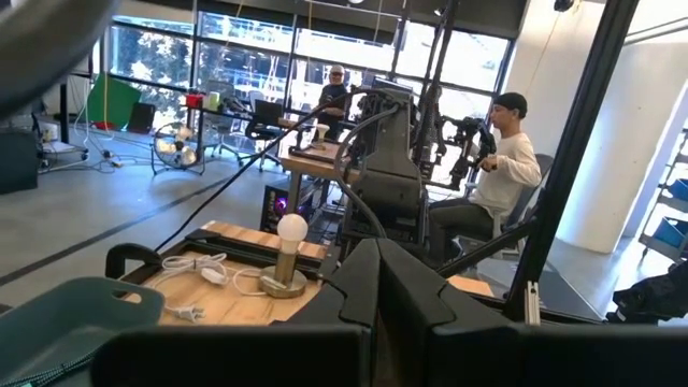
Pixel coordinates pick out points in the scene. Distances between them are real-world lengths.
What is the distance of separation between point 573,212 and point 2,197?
5.50 metres

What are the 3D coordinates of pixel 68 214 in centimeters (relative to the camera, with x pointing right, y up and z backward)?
(-221.9, -13.8, -274.6)

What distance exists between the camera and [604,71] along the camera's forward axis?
59.0 cm

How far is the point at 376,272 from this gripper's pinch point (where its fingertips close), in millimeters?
28

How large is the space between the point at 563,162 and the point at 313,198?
242.7 centimetres

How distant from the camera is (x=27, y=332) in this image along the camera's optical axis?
43.1 cm

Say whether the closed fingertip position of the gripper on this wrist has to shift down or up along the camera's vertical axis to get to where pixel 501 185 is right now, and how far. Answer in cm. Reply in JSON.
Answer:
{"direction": "up", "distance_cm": 9.0}

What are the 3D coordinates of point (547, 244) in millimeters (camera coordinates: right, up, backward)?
(400, -94, -687)

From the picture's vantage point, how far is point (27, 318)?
0.43 m

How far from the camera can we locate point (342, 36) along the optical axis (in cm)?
440.1

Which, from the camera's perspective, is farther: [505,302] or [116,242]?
[116,242]

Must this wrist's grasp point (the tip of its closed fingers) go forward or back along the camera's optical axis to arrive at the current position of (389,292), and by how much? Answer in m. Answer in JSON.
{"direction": "back", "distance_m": 0.026}

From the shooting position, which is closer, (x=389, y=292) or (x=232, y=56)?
(x=389, y=292)

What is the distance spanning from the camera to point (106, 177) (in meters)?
3.69

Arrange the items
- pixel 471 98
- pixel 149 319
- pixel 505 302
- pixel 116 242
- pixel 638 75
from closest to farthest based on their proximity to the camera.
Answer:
pixel 149 319 → pixel 505 302 → pixel 116 242 → pixel 638 75 → pixel 471 98

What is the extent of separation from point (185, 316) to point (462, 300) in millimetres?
609

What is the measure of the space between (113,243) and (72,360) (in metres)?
2.41

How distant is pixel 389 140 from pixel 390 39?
14.338 feet

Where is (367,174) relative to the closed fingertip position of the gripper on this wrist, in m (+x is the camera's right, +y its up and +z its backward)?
(0.012, 0.043, -0.263)

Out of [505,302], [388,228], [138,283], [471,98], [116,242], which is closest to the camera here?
[388,228]

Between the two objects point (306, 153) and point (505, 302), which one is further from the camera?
point (306, 153)

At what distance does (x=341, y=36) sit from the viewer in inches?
173.00

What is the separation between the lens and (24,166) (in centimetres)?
298.9

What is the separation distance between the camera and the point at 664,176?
3.70 metres

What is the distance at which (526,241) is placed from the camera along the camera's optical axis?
0.70 metres

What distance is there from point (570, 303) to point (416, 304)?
10.872 ft

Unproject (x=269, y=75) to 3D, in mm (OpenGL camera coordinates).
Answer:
(-1015, 1599, -4573)
